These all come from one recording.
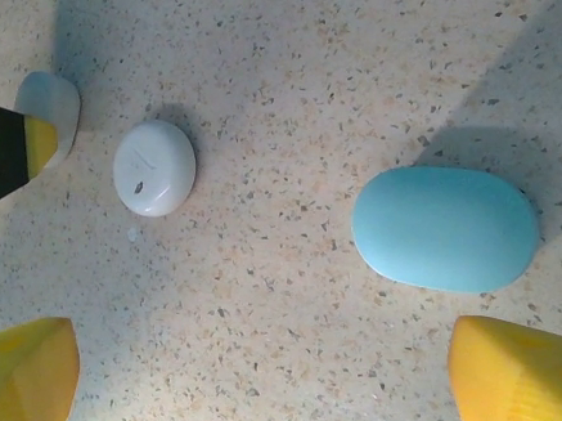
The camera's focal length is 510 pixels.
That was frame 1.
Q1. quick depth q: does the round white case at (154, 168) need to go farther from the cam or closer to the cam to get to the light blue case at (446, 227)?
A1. closer

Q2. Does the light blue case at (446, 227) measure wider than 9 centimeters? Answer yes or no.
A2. no

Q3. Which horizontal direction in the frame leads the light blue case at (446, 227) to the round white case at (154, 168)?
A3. left

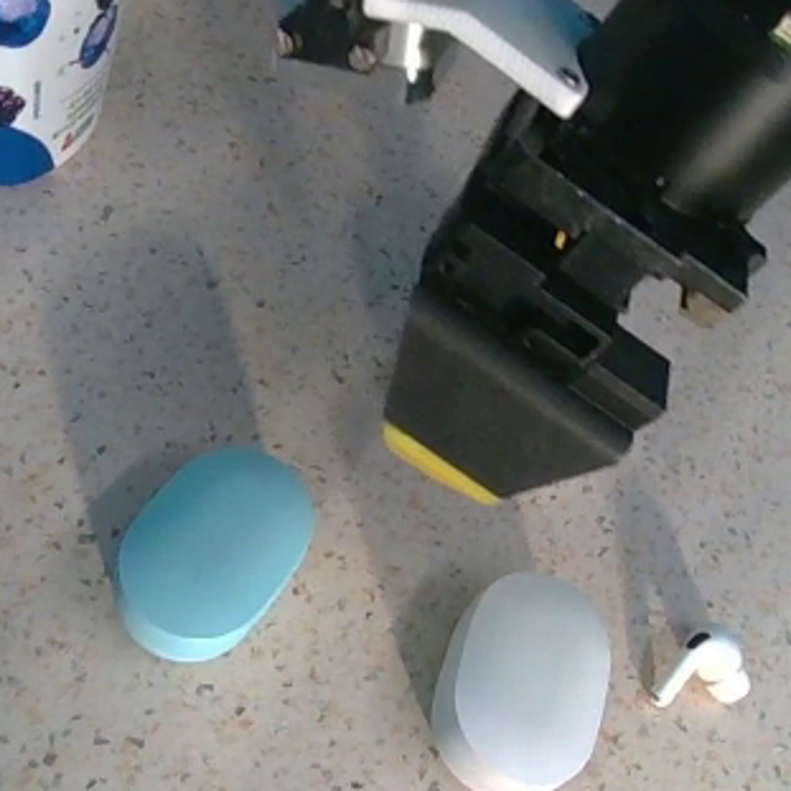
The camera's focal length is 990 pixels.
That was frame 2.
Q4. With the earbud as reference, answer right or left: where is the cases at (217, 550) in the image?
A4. left

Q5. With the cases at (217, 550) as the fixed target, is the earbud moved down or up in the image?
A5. up

